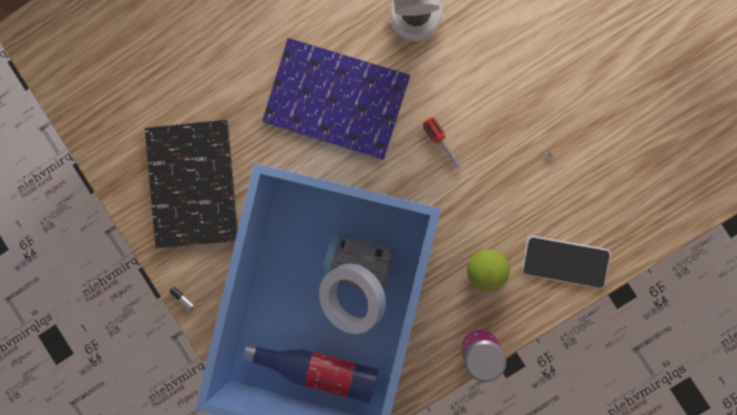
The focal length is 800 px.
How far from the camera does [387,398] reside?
49.08 inches

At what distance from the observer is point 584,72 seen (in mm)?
1389

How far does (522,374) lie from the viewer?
2310 millimetres

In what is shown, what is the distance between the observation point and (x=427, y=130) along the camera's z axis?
1389 millimetres

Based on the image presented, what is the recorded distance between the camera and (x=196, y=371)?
237.7 centimetres

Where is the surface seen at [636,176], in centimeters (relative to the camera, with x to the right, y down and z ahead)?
(45.9, -5.2, 138.4)

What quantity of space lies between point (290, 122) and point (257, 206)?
0.624ft

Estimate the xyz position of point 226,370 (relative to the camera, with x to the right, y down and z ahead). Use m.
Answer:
(-0.243, 0.278, 1.375)

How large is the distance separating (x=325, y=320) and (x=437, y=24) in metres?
0.547

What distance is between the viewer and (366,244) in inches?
53.35

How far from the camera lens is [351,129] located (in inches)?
55.32

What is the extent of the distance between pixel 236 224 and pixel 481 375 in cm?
49.8

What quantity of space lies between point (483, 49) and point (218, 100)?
476mm

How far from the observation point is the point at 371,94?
1402 mm

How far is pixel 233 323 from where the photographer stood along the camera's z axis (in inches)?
52.55

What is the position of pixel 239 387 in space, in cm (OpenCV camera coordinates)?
(-22.5, 31.4, 140.3)
